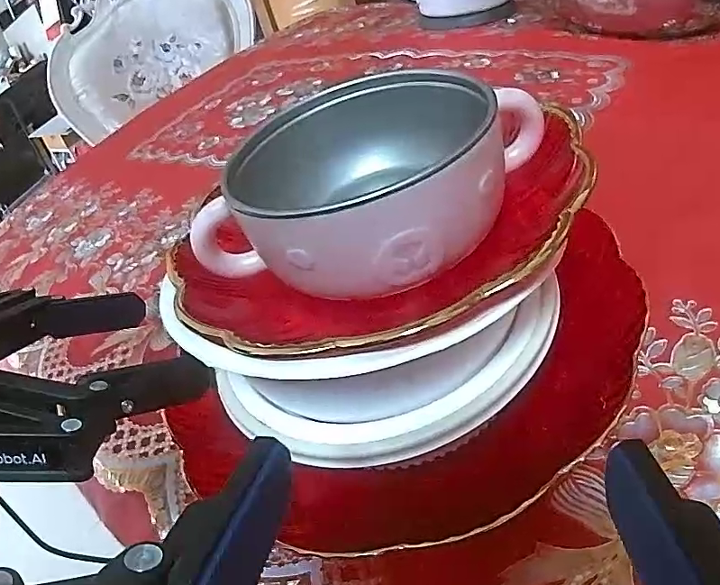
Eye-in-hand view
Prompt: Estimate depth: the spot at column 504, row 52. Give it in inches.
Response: About 22.1 in.

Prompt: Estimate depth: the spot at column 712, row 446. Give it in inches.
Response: About 7.2 in.

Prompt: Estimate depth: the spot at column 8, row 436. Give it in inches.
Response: About 5.9 in.

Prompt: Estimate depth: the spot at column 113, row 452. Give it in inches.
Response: About 11.3 in.

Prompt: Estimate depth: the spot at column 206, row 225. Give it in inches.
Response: About 8.1 in.

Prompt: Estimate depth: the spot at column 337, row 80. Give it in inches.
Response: About 25.1 in.

